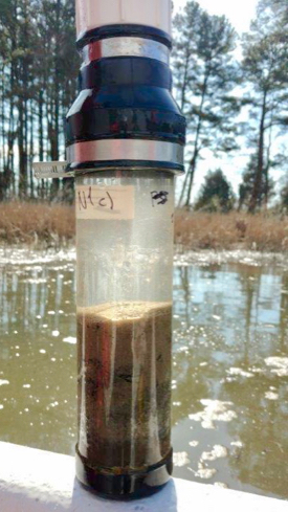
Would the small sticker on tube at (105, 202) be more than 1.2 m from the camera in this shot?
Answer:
No
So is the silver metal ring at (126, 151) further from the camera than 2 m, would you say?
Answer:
No
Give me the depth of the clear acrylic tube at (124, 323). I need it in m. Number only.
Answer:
0.721
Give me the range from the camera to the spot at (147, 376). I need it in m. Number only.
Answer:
0.734
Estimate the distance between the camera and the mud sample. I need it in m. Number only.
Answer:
0.728
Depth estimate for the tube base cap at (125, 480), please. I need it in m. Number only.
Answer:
0.723
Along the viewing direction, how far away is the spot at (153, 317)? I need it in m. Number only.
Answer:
0.730
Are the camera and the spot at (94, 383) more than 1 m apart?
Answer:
No
